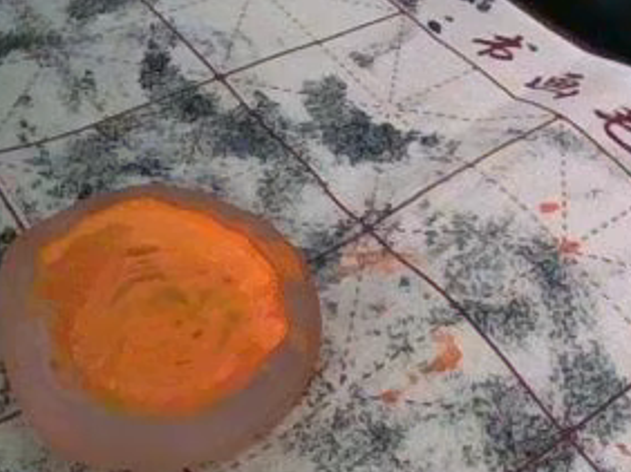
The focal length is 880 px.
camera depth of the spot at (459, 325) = 28.3 centimetres
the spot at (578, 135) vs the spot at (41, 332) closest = The spot at (41, 332)
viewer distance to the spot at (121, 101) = 35.1 centimetres
